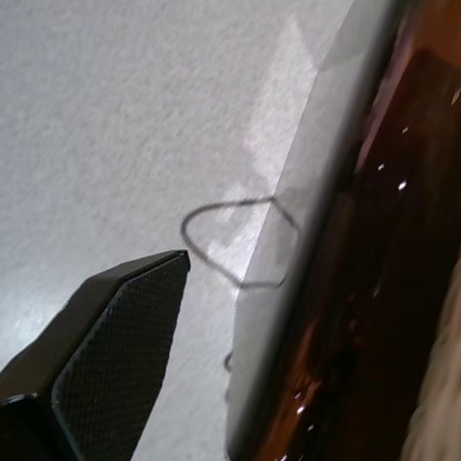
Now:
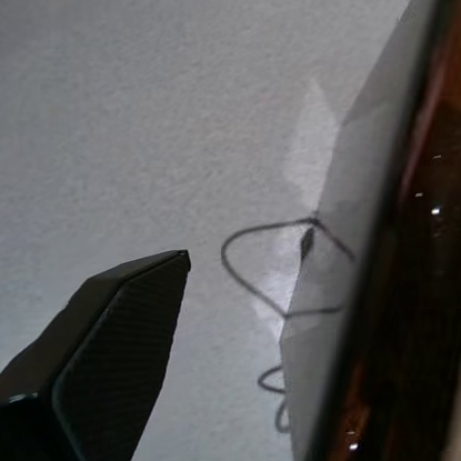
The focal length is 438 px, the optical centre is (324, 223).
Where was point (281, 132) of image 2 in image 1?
[252, 74]
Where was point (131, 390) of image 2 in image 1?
on the gripper
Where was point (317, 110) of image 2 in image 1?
[293, 52]
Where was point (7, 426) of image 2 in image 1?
on the gripper
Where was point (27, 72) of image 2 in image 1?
out of view
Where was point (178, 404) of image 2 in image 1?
hidden
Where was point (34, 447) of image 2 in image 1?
on the gripper
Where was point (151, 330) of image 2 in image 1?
on the gripper
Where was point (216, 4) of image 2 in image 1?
out of view
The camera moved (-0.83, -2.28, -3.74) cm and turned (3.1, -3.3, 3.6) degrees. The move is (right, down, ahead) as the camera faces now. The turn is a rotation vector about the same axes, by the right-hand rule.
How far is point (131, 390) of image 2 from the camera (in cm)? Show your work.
In image 1: it moves with the camera, so can't triangulate
Estimated depth: about 8.3 cm
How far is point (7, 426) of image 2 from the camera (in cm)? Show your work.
In image 1: it moves with the camera, so can't triangulate
Estimated depth: about 5.8 cm
